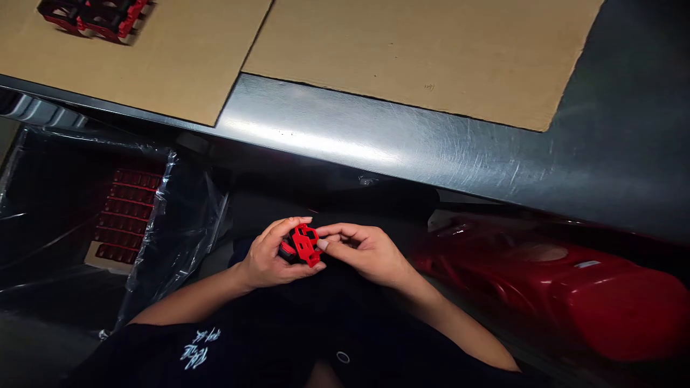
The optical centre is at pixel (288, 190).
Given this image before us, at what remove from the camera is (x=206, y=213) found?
20.05 inches

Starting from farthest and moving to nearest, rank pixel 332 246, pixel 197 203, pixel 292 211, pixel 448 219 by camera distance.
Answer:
pixel 448 219 > pixel 292 211 > pixel 197 203 > pixel 332 246

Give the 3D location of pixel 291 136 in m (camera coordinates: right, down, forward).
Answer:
(0.004, -0.098, 0.235)

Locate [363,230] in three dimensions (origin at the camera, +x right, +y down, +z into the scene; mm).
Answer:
(92, 66, 210)

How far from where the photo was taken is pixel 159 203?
35.0 cm

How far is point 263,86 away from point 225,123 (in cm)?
8.6

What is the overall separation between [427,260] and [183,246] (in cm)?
109.3

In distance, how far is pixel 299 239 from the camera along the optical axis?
205mm

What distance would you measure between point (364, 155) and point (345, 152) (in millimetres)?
25

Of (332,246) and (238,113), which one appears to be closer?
(332,246)

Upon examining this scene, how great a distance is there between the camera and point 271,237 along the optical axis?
20.4cm

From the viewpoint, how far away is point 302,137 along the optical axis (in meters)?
0.234

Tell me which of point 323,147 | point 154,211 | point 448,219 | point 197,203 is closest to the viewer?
point 323,147

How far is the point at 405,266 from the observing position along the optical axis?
18.9 cm

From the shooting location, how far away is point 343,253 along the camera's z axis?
19.0cm

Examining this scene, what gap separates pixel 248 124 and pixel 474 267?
1194 millimetres

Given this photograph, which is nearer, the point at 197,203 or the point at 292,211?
the point at 197,203

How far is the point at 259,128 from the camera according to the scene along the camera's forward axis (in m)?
0.237

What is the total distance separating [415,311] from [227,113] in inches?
16.43

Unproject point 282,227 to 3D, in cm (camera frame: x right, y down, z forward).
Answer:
(-0.7, 5.9, 20.4)

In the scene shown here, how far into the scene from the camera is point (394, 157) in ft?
0.745

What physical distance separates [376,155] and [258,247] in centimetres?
22.1
